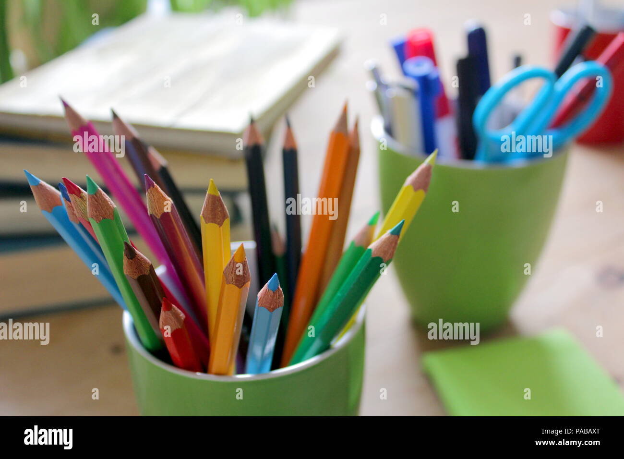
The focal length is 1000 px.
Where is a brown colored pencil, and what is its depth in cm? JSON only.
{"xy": [342, 208], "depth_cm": 36.9}
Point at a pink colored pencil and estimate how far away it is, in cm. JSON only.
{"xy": [118, 185], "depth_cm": 35.6}
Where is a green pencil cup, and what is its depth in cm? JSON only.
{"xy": [252, 392], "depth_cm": 33.5}
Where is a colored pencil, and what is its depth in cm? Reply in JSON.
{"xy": [317, 240], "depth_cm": 36.7}
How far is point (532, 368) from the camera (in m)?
0.438
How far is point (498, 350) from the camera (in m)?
0.452
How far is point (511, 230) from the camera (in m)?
0.437
